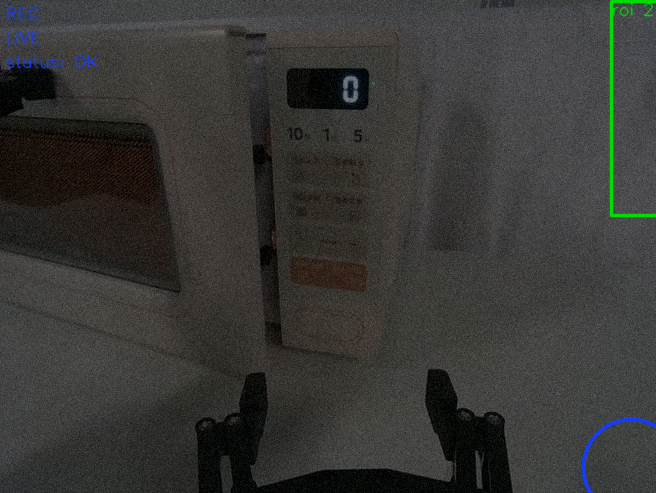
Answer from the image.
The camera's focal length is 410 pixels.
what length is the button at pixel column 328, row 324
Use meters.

Best guess, 0.055 m.

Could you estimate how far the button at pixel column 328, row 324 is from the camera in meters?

Its depth is about 0.323 m.

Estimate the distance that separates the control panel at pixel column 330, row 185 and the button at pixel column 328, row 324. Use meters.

Around 0.114 m, point to point.

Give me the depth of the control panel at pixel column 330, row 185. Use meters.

The control panel at pixel column 330, row 185 sits about 0.276 m away.

